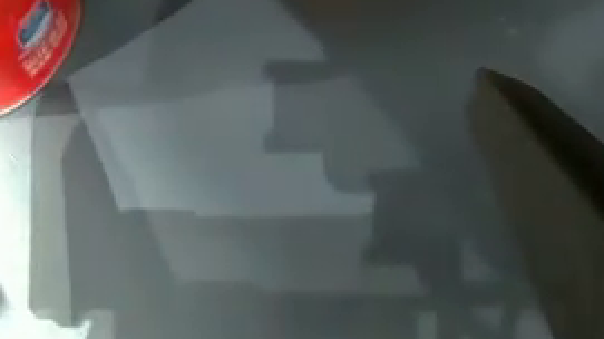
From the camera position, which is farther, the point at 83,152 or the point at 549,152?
the point at 83,152

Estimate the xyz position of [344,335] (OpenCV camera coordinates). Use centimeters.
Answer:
(1.0, 4.3, 20.1)

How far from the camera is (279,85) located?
0.678 feet

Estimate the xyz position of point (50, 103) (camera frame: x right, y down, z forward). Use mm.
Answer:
(-70, -18, 193)

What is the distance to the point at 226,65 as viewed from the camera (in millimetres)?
204

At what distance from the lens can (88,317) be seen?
18.8 cm

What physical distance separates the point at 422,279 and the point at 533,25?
80 millimetres

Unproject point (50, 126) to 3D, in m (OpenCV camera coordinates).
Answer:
(-0.069, -0.012, 0.192)

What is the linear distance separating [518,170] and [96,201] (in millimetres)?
116

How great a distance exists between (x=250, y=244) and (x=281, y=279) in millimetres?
12

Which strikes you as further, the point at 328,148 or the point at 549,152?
the point at 328,148

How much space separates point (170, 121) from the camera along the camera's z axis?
0.199 metres

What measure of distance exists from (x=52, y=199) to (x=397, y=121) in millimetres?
98

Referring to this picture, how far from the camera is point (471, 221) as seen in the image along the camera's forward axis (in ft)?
0.698

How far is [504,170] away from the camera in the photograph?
11.8 cm

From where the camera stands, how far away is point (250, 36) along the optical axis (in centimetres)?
20.7

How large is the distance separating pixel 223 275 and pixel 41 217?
51mm

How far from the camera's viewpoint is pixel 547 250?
0.108m

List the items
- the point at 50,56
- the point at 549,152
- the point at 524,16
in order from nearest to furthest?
the point at 549,152
the point at 50,56
the point at 524,16

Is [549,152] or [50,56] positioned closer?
[549,152]

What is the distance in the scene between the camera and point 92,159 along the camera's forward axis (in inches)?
7.60

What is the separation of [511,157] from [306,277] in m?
0.095

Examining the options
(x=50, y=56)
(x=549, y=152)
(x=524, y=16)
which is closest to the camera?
(x=549, y=152)
